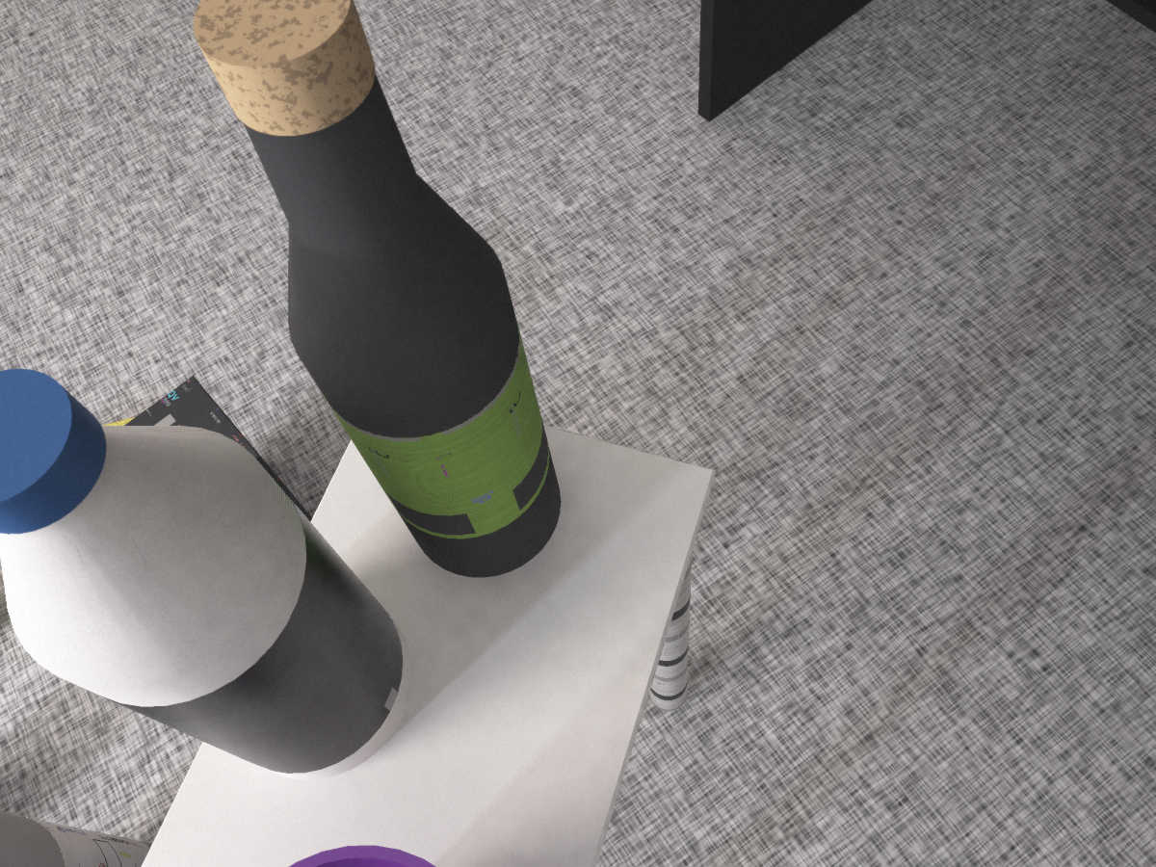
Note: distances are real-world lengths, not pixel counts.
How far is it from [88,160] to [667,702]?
0.725m

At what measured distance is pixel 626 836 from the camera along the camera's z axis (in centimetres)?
59.8

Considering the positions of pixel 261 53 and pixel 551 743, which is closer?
pixel 261 53

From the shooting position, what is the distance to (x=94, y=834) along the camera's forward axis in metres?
0.530

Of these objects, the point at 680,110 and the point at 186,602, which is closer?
the point at 186,602

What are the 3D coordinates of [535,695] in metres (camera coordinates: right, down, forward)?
(-0.015, 0.093, 0.351)

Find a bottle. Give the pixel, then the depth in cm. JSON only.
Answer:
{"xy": [189, 588], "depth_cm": 21.8}

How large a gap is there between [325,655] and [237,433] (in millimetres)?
373

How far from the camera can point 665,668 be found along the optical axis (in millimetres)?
535

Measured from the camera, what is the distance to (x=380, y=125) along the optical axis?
203 mm

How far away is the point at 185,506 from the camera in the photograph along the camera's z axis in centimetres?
21.8

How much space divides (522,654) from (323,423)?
44.2cm

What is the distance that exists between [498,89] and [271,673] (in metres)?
0.754

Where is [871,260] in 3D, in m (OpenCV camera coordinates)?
(0.233, -0.137, 0.779)

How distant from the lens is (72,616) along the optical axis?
0.212 meters

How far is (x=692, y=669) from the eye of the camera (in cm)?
64.1

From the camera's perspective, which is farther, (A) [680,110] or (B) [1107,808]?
(A) [680,110]

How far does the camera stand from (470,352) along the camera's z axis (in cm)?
25.2
